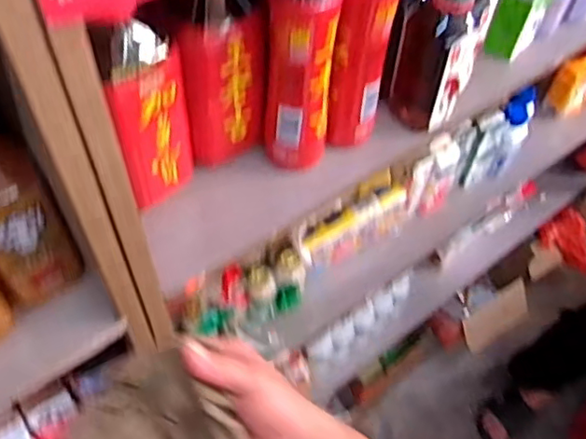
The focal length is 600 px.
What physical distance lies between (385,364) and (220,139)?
3.287 ft

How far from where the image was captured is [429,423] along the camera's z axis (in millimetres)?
1429

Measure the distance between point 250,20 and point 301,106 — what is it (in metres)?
0.089

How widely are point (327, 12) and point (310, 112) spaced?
106 mm

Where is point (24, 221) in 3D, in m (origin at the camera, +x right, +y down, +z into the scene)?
(-0.192, 0.001, 0.433)

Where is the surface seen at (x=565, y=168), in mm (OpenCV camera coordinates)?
(664, -125, 1430)

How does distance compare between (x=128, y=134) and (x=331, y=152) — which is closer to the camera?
(x=128, y=134)

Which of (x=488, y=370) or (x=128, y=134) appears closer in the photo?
(x=128, y=134)

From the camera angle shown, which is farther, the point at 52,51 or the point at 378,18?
the point at 378,18

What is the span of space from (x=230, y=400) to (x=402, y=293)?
80.6cm

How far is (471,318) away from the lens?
1452 mm

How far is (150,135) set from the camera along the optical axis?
19.80 inches

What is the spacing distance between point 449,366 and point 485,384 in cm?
9.3

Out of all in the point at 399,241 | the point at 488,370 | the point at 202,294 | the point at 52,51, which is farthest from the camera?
the point at 488,370

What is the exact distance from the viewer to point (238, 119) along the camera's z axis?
573mm

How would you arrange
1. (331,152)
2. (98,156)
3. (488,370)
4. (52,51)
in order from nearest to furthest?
(52,51), (98,156), (331,152), (488,370)

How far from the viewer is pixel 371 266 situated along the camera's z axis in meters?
0.982

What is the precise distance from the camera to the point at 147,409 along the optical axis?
1.250 feet

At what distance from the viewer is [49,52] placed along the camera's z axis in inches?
11.84

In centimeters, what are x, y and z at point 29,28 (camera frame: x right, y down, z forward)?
(-12.5, -9.1, 28.6)

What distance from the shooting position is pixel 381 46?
54.1 centimetres

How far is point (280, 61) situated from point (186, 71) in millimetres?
80

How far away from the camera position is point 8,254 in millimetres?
444
